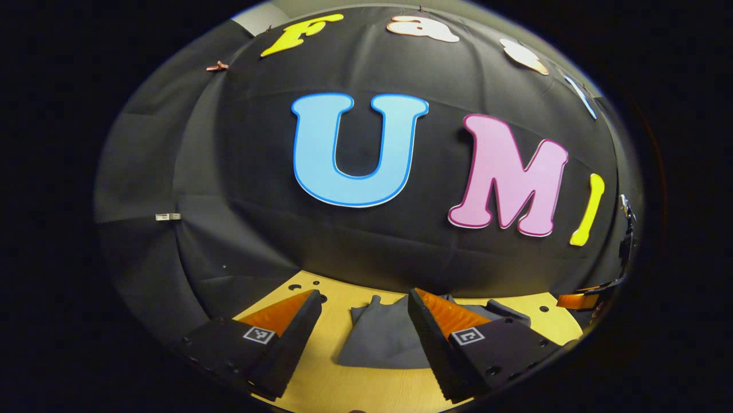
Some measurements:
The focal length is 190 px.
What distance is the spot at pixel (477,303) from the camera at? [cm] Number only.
48.4
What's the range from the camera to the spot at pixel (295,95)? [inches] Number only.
15.5
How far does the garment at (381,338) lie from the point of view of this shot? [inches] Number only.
14.0
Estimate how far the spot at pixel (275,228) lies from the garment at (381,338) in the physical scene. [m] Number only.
0.496
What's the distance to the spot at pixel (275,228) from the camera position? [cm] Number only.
55.8
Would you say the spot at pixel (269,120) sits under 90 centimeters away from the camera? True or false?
True
